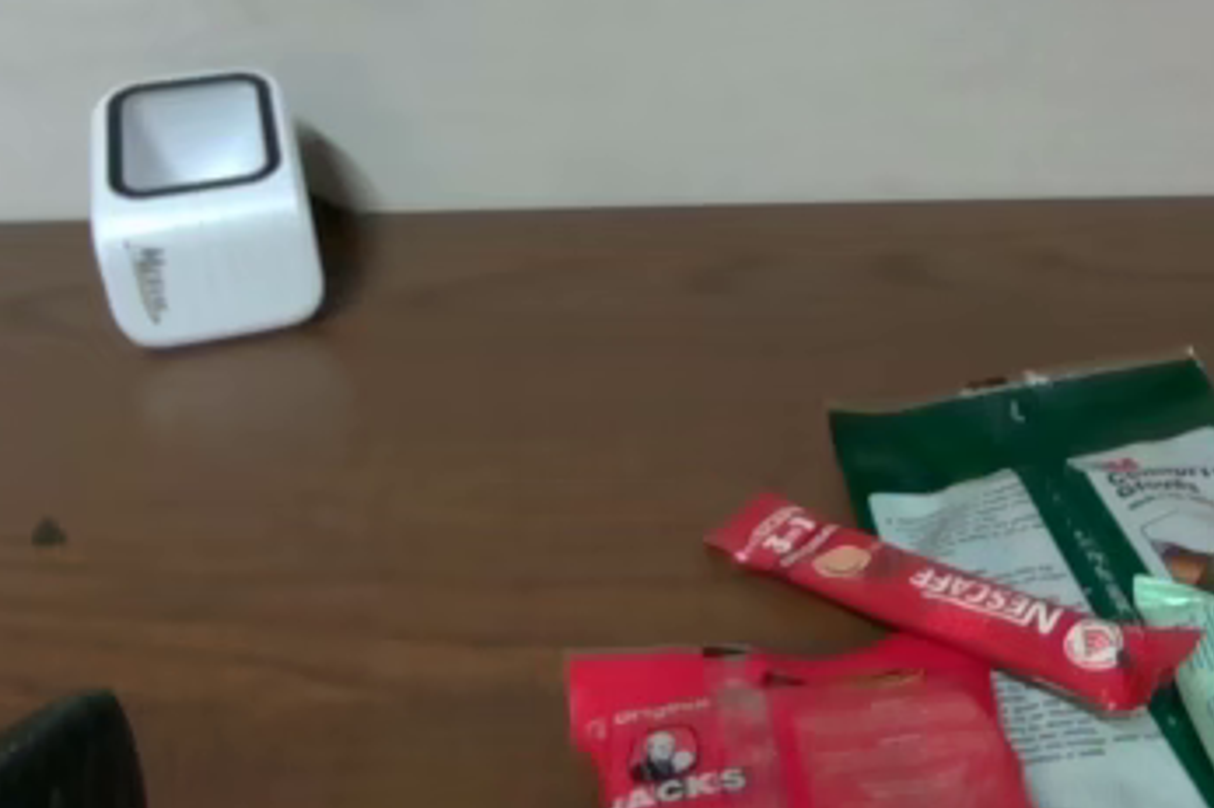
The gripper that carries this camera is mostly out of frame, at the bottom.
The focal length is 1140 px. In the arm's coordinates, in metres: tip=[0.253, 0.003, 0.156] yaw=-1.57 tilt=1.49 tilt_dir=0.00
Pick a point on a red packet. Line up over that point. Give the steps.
Red packet: pixel (1103, 659)
Spot straight below the gripper: below the picture
Error right in the picture ≈ 0.097 m
Error up in the picture ≈ 0.148 m
Picture right, in the arm's axes = (cos(yaw), sin(yaw)) = (cos(-1.57), sin(-1.57)) = (0.001, -1.000)
Picture up, in the arm's axes = (-sin(yaw), cos(yaw)) = (1.000, 0.001)
Move = error right × picture right + error up × picture up = 0.097 × (0.001, -1.000) + 0.148 × (1.000, 0.001) = (0.148, -0.097) m
New position = tip + move = (0.253, 0.003) + (0.148, -0.097) = (0.401, -0.094) m
Distance to move = √(0.148² + (-0.097)²) = 0.177 m
Lined up before the move (within 0.02 m)? 0.177 ≥ 0.02, so no
